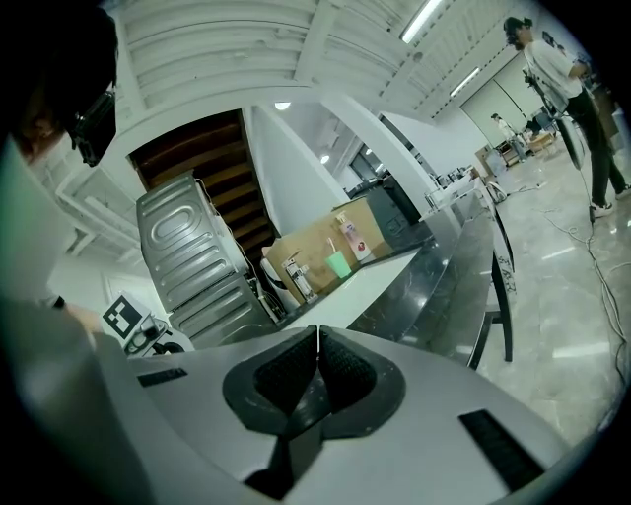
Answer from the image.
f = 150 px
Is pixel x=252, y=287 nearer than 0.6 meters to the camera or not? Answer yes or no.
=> no
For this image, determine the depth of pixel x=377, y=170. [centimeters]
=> 571.9 centimeters
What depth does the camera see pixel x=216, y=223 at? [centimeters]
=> 82.1 centimeters
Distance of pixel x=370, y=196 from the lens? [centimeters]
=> 130.2 centimeters
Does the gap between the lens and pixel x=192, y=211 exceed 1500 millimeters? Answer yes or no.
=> no
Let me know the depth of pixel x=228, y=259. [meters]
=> 0.748 meters
